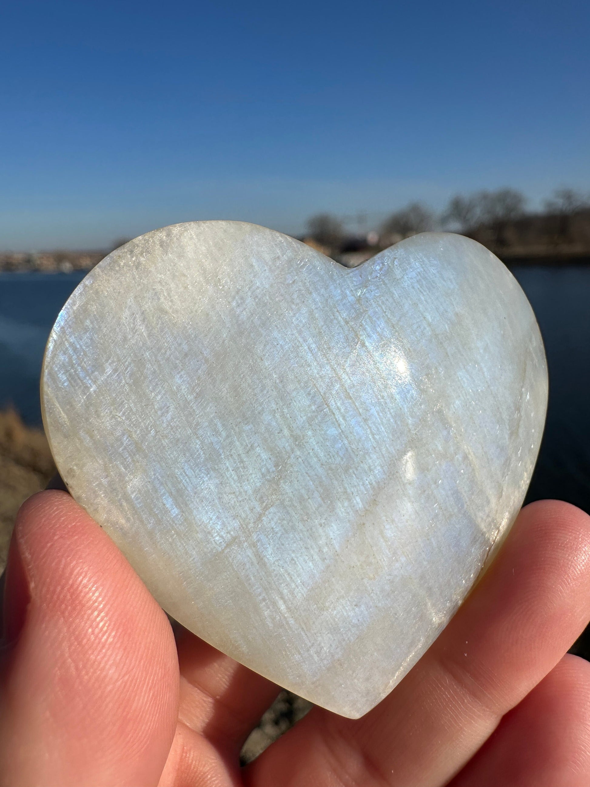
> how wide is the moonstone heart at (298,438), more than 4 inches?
no
